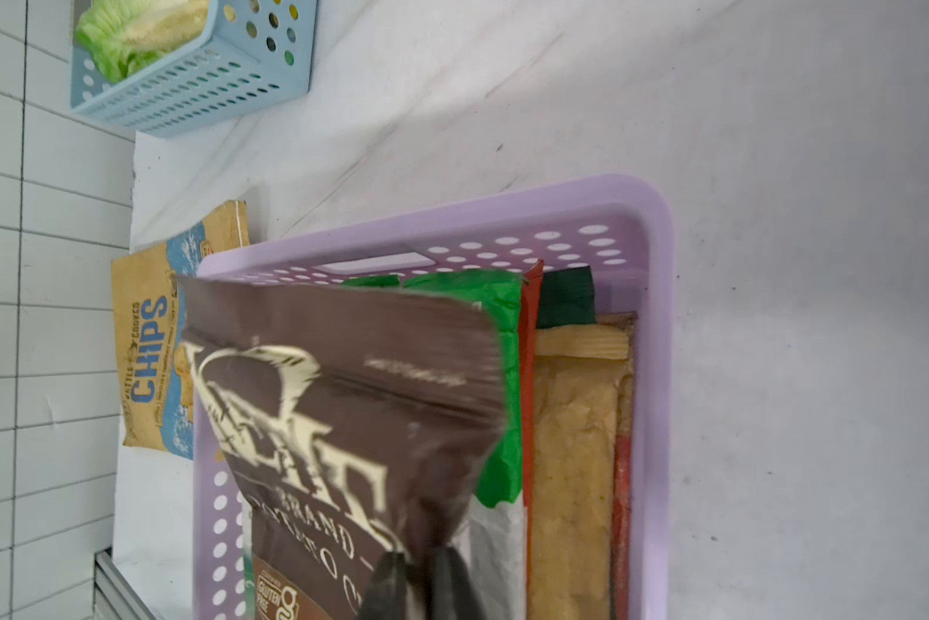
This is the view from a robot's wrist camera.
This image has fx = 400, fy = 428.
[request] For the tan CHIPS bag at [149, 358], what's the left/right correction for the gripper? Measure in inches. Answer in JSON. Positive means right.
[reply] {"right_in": -11.5}
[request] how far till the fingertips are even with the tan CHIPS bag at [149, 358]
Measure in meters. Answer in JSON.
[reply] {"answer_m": 0.309}
